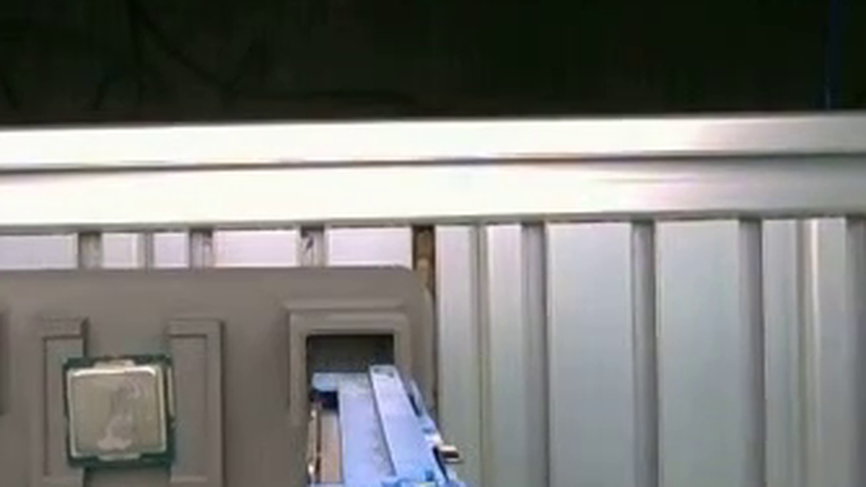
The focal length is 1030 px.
1. If a portrait-mode effect kept the foreground crisp and blurred the background, which of the disk or the processor chip @ [117, 413] would end up sharper?
[A] the processor chip
[B] the disk
B
2. To get the processor chip @ [117, 413] sharp after focusing on the disk, would the focus have to move farther out?
[A] no
[B] yes
B
3. From the camera's angle, does the disk head right if it's pushed away from the processor chip @ [117, 413]?
[A] yes
[B] no
A
4. In which direction, rightward or leftward from the camera, would a sideways sweep of the disk bring it into contact with the processor chip @ [117, 413]?
[A] leftward
[B] rightward
A
